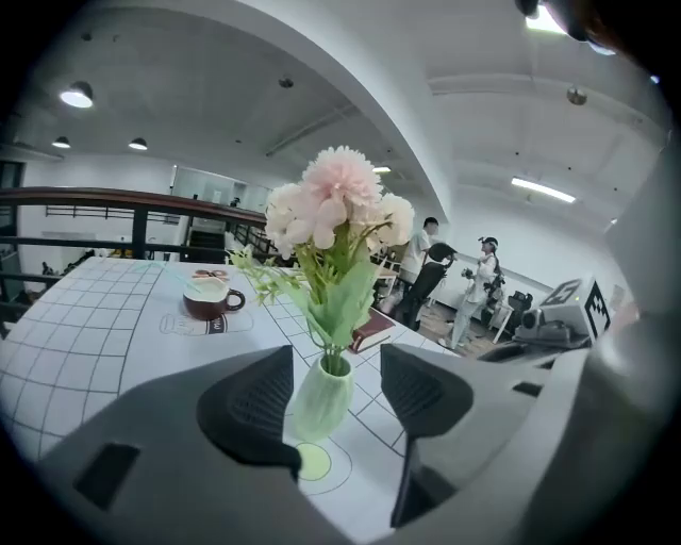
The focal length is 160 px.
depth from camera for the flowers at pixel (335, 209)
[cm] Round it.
10 centimeters
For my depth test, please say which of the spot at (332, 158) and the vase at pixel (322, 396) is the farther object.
The vase at pixel (322, 396)
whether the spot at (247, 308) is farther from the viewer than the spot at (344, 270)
Yep
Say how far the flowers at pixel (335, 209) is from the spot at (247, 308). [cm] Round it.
38 centimeters
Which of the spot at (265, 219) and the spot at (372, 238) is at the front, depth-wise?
The spot at (372, 238)
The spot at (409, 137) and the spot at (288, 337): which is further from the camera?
The spot at (409, 137)
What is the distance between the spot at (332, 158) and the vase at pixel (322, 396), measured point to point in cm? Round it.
19 centimeters
